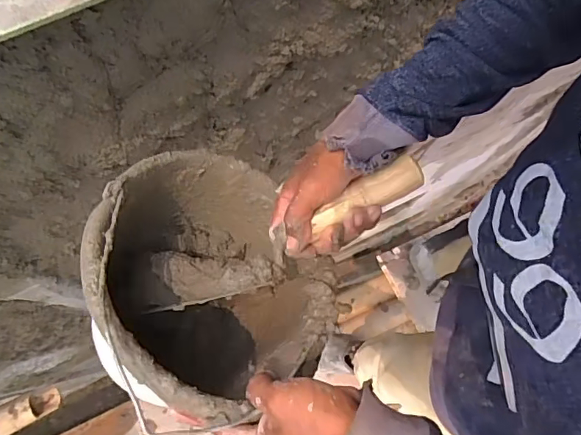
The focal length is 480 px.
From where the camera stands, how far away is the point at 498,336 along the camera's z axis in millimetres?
399

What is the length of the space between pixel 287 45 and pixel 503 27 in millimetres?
361

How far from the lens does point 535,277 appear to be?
32.5cm

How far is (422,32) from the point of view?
84.8 centimetres

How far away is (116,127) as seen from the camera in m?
0.665

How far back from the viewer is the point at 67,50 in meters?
0.499

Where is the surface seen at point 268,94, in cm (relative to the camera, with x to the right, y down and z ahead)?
(-3.7, -20.2, 77.9)

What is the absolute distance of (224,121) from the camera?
80.4cm

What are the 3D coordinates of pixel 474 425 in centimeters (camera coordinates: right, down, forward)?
(17.9, 20.2, 48.9)

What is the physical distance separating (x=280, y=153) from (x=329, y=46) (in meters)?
0.387

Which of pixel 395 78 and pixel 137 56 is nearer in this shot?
pixel 395 78

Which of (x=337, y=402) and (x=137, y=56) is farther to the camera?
(x=137, y=56)

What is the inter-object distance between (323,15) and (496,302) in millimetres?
454

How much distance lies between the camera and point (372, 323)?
131.1 centimetres

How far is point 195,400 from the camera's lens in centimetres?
34.5

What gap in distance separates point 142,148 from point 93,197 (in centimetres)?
17.9

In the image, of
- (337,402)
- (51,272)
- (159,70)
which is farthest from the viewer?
(51,272)

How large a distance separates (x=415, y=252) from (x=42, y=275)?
924 mm

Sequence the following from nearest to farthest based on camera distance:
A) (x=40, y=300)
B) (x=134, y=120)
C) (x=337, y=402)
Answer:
(x=337, y=402) → (x=134, y=120) → (x=40, y=300)

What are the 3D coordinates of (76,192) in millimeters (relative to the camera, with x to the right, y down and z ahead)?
(-362, -42, 797)

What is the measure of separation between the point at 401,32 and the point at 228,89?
320mm

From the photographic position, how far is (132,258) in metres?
0.502

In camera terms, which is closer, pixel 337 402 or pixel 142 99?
pixel 337 402
